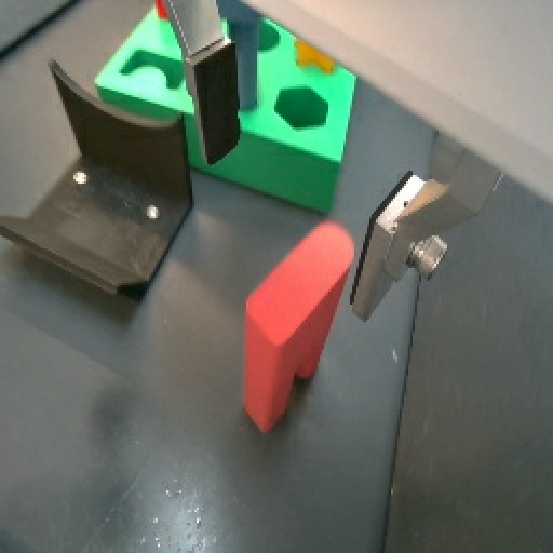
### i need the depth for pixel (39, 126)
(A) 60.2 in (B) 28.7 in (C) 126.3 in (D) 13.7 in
(D) 13.7 in

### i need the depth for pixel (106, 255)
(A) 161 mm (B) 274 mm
(B) 274 mm

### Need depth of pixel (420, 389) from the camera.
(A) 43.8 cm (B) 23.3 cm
(B) 23.3 cm

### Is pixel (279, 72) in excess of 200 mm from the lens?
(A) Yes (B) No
(A) Yes

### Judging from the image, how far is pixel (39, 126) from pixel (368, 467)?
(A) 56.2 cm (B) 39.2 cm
(B) 39.2 cm

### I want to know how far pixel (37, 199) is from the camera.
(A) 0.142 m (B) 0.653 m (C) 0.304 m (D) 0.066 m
(C) 0.304 m

